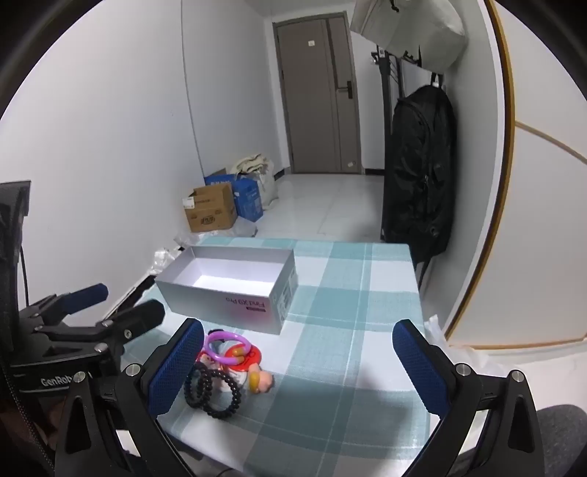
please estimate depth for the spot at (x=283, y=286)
26.7 centimetres.

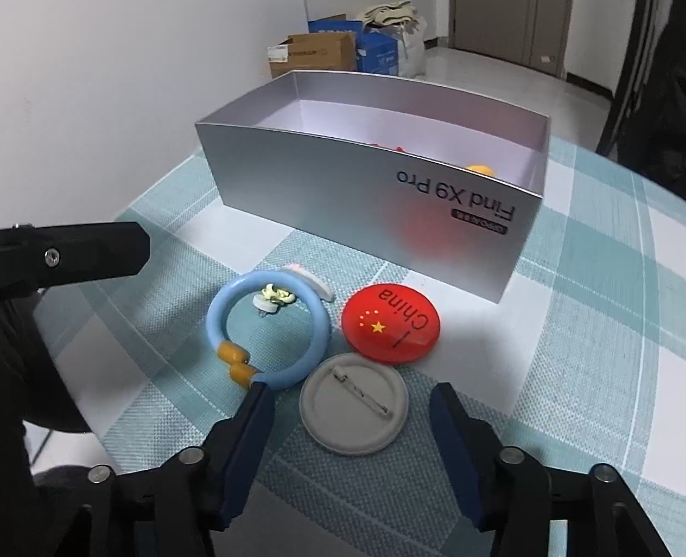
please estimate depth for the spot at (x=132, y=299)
16.7 centimetres.

